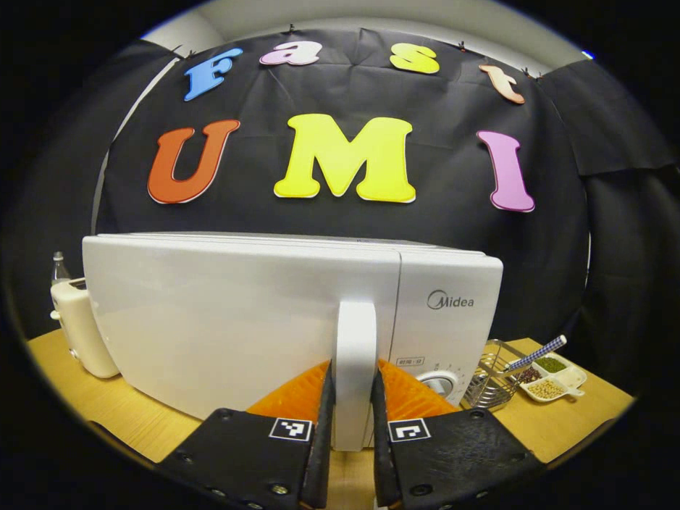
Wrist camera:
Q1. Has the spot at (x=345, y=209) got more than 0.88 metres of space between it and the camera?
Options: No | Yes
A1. No

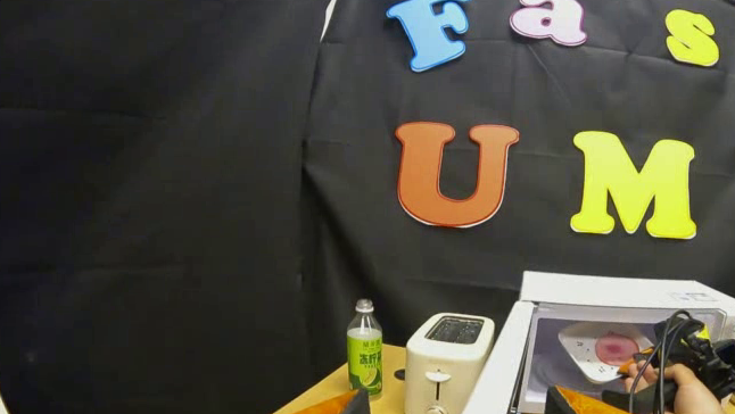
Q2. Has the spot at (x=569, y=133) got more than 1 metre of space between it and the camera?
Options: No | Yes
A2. No

